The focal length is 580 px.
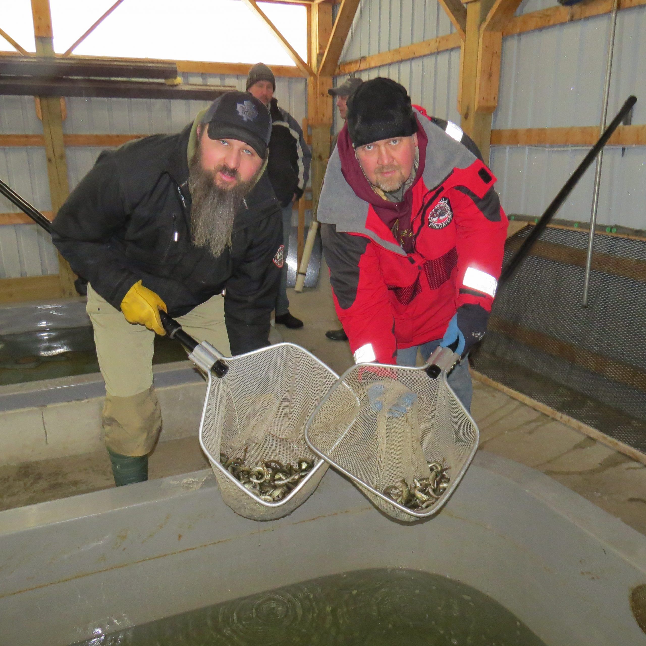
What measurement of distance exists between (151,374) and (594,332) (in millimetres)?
2169

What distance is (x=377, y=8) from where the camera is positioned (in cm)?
494

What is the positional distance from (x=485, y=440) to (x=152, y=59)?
3746 mm

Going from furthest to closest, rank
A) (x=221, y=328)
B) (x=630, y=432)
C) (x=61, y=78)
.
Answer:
(x=61, y=78) > (x=630, y=432) > (x=221, y=328)

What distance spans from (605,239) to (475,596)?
190 centimetres

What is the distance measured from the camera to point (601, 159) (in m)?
2.78

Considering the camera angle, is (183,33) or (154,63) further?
(183,33)

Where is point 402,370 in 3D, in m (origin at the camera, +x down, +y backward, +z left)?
(0.13, -1.63, -0.22)

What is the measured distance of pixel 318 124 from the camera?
5.72 meters

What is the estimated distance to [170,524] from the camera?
5.44 feet

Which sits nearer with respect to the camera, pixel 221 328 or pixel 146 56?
pixel 221 328

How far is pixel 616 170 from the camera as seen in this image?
2.87m

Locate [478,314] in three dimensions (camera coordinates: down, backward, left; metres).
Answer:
(-0.02, -1.69, -0.45)

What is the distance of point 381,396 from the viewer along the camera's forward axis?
1657 mm

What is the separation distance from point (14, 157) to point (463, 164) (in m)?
4.68

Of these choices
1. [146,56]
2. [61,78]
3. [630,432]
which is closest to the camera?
[630,432]

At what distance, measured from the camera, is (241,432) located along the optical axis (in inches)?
72.0

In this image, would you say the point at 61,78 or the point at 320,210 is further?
the point at 61,78

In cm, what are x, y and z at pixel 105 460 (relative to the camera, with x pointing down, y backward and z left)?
(63, -266, 100)

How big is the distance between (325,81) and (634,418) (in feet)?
14.3

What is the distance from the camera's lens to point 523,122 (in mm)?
3371

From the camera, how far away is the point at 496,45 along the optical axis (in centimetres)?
335

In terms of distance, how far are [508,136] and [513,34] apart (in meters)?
0.56
